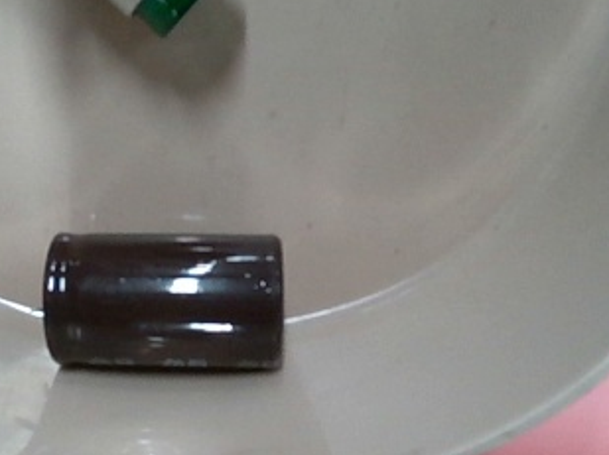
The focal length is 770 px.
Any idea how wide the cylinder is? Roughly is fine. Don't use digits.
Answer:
Three centimetres.
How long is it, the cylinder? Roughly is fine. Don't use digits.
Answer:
Five centimetres.
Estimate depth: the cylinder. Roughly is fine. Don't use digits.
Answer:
Sixteen centimetres.
